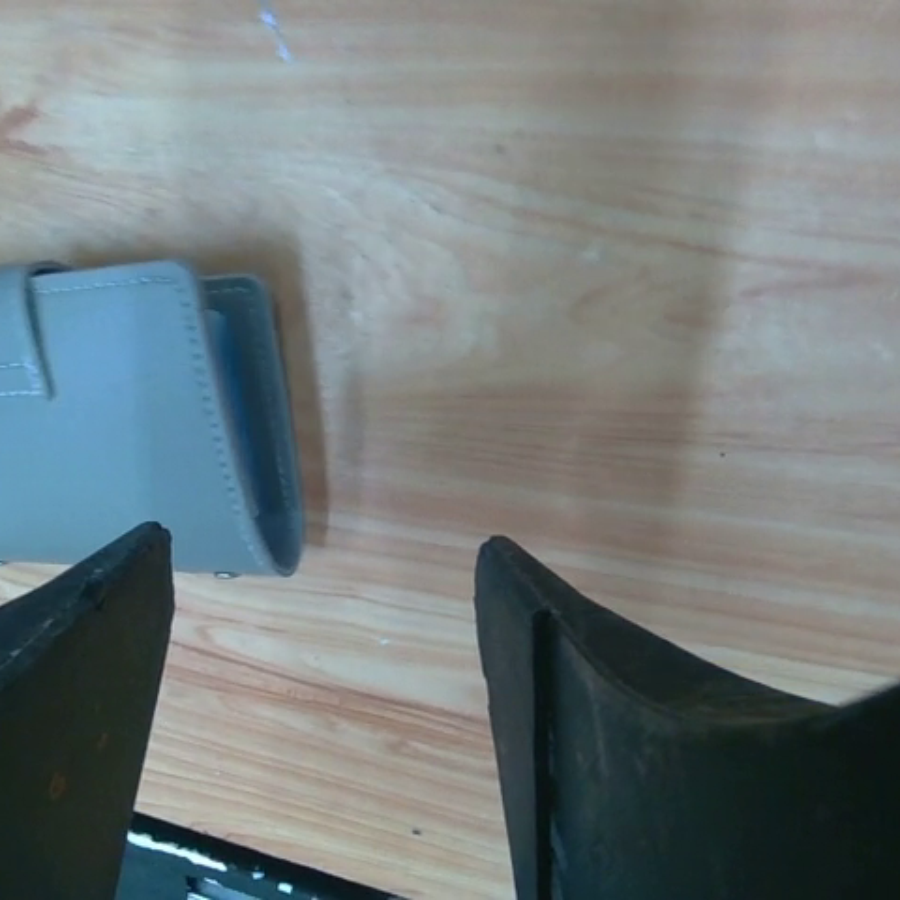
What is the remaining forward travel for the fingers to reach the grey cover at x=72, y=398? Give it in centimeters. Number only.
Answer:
4.1
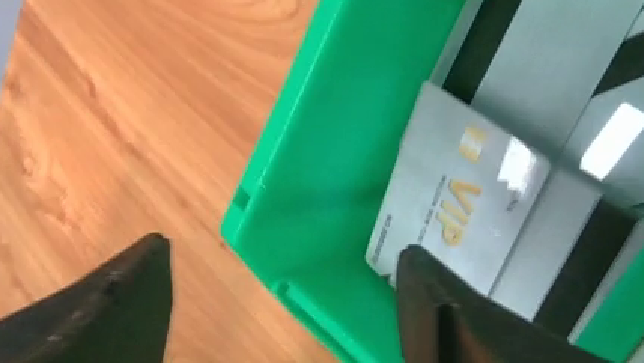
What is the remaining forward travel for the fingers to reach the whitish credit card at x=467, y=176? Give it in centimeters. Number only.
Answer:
6.1
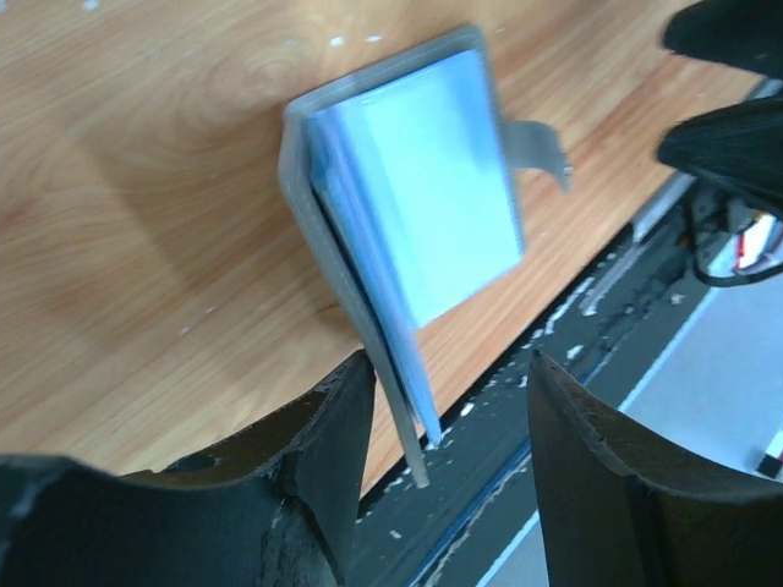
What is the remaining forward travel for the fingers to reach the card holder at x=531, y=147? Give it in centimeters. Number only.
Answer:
11.5
